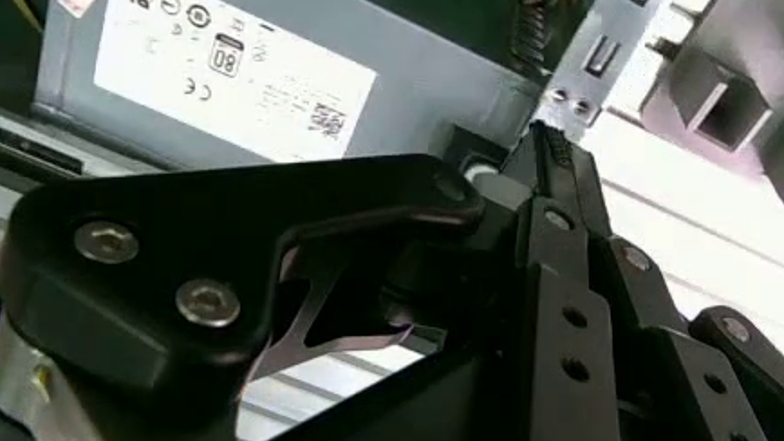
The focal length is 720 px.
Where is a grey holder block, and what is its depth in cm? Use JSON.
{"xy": [723, 107], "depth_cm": 35.6}
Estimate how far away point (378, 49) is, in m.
0.208
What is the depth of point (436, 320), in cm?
11.4
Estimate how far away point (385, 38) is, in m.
0.206
